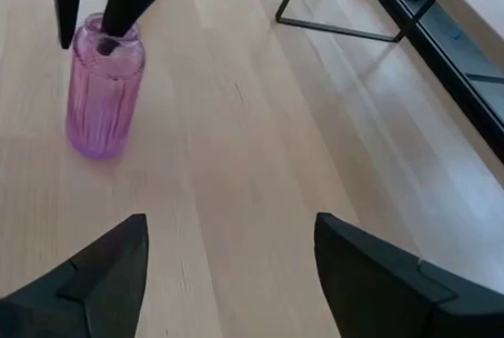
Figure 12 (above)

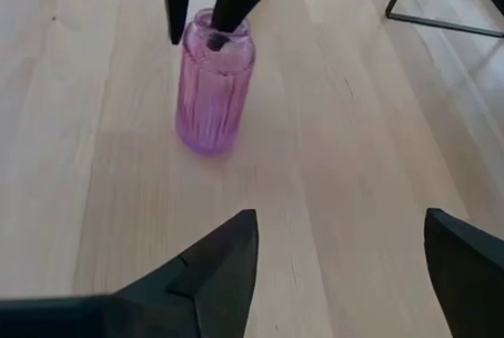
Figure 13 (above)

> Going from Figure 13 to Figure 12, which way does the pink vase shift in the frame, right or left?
Left.
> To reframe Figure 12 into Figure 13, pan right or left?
Left.
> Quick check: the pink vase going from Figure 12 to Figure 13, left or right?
Right.
